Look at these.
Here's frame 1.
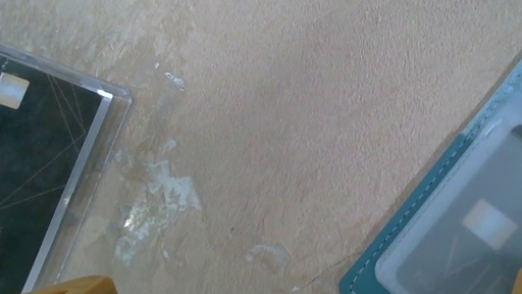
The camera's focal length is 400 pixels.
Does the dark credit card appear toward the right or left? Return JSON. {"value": "right"}
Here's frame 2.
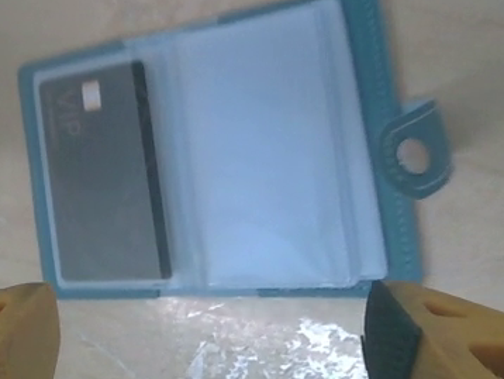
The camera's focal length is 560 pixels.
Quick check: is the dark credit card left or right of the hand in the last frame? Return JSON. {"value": "left"}
